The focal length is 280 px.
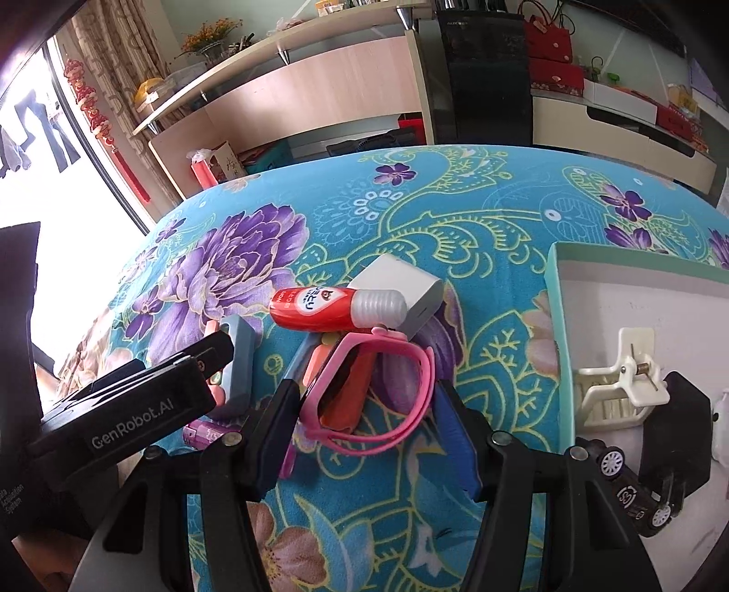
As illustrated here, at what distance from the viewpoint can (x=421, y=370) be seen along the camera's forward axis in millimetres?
119

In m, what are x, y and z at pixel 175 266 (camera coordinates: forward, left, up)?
(0.281, 0.229, 0.057)

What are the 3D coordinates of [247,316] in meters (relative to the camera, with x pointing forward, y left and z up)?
(0.200, 0.088, -0.002)

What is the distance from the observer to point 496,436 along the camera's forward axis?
2.82 inches

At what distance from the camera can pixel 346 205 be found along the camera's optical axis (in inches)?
9.66

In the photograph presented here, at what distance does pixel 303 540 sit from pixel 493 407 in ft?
0.381

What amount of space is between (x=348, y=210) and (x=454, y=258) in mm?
111

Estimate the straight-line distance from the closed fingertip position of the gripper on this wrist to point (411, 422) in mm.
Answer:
28

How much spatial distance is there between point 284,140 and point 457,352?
68.34 inches

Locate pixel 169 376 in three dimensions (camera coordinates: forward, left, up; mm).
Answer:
(78, 67, -22)

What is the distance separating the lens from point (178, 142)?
3.262ft

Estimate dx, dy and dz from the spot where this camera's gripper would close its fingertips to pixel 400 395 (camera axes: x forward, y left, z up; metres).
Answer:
(0.011, -0.018, -0.006)

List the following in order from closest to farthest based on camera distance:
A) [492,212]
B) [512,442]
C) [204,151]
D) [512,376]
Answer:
[512,442] < [512,376] < [492,212] < [204,151]

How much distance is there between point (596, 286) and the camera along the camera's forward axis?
0.136 m

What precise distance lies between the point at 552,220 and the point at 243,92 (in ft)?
5.158

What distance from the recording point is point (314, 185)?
0.950 feet

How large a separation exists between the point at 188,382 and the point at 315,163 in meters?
0.336

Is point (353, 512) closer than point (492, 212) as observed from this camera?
Yes

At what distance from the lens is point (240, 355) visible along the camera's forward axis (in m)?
0.161

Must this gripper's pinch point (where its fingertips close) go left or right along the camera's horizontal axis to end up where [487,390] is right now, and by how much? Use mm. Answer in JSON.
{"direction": "right", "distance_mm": 62}

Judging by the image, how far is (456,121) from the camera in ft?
2.895

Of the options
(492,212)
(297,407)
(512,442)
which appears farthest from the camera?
(492,212)

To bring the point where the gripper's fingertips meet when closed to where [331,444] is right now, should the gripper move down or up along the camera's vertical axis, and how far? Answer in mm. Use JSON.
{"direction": "down", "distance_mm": 20}

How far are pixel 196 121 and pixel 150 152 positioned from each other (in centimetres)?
32.6

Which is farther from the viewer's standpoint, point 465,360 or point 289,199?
point 289,199

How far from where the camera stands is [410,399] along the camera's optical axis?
138 mm

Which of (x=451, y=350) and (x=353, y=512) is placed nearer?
(x=353, y=512)
